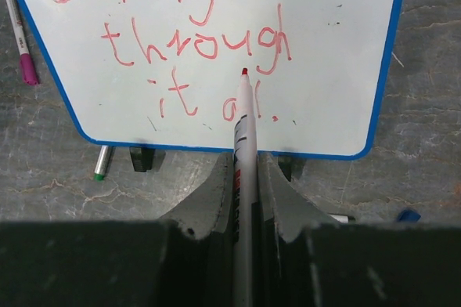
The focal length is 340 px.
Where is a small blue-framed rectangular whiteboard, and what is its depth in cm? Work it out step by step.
Location: (160, 9)
Endpoints: (39, 45), (392, 45)
Size in pixels = 392 - 39 = 353 px
Real size ≈ 29.7 cm
Depth = focal length · real size / size in pixels = 340 · 29.7 / 353 = 28.6 cm
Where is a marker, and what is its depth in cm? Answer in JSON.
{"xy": [28, 71], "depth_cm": 40.8}
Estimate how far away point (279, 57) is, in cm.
27.1
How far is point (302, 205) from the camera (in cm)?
8.7
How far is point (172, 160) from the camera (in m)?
0.370
